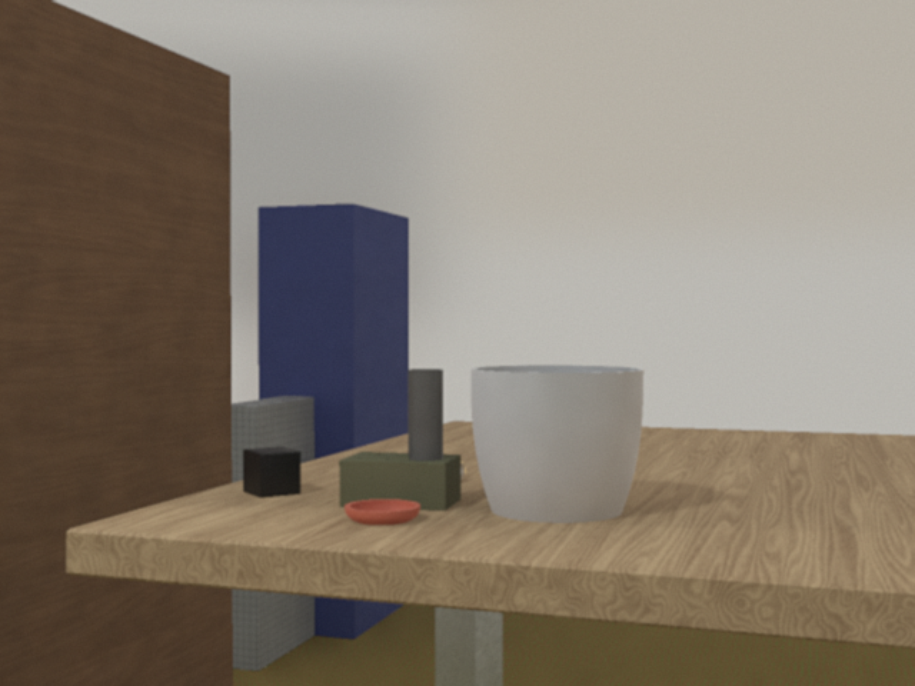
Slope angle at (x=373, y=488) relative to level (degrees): 90°
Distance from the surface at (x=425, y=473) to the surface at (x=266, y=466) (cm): 13 centimetres
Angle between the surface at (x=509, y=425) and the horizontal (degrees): 86°
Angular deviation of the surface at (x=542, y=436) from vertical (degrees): 5°
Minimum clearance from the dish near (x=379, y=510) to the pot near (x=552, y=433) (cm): 5 centimetres
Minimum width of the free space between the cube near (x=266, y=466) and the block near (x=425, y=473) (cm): 5 centimetres
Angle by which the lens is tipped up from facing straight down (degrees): 89°
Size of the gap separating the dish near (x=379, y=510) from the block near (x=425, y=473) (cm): 2 centimetres
